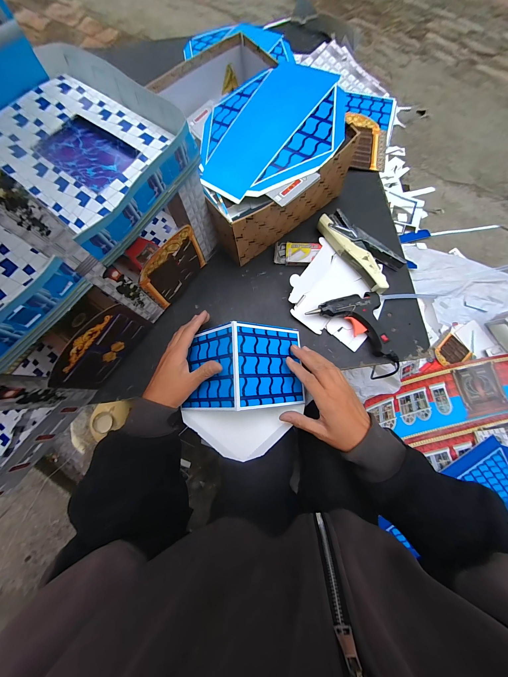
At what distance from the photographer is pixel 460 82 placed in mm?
1290

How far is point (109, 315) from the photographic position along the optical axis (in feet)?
1.057

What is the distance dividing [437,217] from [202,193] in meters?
1.107

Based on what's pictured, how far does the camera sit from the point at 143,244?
41.6cm

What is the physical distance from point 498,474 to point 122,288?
3.941 feet

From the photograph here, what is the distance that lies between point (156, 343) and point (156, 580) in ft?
0.992

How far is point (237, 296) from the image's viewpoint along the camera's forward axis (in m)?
0.434

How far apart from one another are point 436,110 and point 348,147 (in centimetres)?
148.0

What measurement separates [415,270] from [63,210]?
3.617 ft

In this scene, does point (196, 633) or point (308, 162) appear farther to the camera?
point (308, 162)

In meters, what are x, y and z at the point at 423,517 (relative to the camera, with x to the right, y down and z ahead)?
(0.210, 0.221, 0.298)

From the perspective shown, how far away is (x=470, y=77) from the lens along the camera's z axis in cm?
131.3

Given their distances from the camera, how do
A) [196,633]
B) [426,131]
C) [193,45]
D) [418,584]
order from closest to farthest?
[196,633] → [418,584] → [193,45] → [426,131]

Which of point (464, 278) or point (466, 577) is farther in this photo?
point (464, 278)

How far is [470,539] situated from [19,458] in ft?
1.910

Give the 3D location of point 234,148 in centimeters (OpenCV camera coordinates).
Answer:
(-3.3, -32.5, 41.3)

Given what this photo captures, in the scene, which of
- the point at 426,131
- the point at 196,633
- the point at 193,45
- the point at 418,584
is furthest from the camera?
the point at 426,131

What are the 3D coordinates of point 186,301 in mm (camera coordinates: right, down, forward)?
(-122, -66, 435)

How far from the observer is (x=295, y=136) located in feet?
1.145

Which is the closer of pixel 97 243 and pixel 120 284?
pixel 97 243

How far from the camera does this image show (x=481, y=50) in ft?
4.859

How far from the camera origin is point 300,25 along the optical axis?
1.928ft

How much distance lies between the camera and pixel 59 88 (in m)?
0.302
